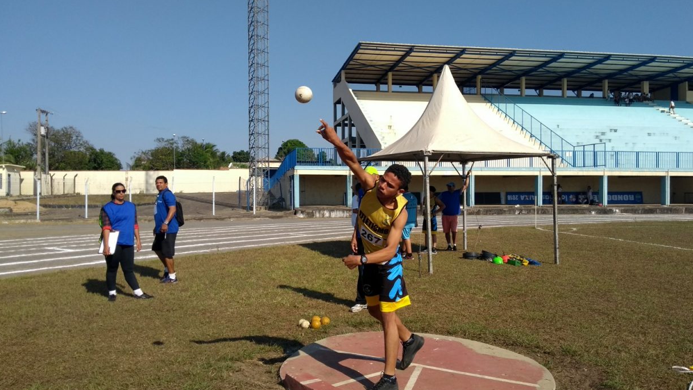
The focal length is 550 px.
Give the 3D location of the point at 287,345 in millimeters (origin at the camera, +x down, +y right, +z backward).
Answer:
(1672, -648, -6101)

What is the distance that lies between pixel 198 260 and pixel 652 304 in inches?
350

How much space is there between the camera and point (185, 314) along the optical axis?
24.3 ft

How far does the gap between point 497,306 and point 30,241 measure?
1538cm

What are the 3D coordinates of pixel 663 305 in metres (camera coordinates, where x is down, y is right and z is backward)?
(1.54, 4.43, -7.65)

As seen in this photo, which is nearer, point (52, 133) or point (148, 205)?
point (148, 205)

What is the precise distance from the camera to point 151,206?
1467 inches

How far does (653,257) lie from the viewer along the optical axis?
40.7 feet

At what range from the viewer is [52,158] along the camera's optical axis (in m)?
73.1

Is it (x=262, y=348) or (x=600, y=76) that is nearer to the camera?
(x=262, y=348)

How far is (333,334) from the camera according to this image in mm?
6540

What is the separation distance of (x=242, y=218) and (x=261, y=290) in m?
19.9

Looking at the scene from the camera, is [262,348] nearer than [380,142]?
Yes

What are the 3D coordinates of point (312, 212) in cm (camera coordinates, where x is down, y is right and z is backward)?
(92, -177, -2911)

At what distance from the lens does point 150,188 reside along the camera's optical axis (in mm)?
56367

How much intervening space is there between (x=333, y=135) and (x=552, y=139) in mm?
37576

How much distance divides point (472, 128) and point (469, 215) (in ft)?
58.1

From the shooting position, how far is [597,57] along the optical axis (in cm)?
4046

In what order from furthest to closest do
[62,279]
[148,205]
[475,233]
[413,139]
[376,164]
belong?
1. [148,205]
2. [376,164]
3. [475,233]
4. [413,139]
5. [62,279]

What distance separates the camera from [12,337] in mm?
6350

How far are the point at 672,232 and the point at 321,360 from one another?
1751 cm

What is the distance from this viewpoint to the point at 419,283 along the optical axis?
945 centimetres

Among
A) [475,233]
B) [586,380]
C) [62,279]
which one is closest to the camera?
[586,380]
